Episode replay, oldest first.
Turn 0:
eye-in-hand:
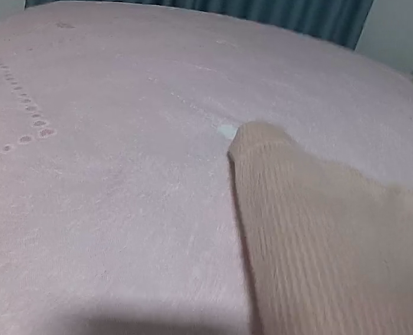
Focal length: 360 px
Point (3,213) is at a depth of 23.8 cm.
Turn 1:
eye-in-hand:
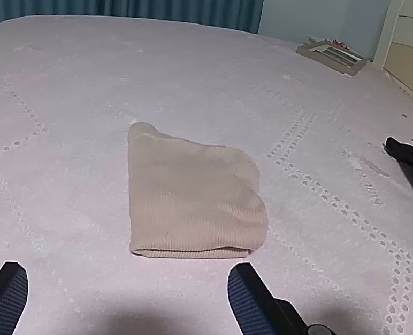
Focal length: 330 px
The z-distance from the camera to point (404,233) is 61.6 cm.
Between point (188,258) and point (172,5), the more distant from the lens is point (172,5).
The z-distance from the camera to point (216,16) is 220.5 cm.
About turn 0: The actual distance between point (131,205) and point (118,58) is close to 41.6 cm.
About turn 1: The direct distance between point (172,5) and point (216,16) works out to 32.2 cm.
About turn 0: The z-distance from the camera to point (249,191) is 26.4 cm.
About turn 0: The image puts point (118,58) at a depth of 60.7 cm.
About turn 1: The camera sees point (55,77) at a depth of 85.1 cm.
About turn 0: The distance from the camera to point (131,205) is 26.9 cm.
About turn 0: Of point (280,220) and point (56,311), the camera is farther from point (280,220).
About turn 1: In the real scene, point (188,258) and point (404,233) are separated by 49.3 cm, point to point.
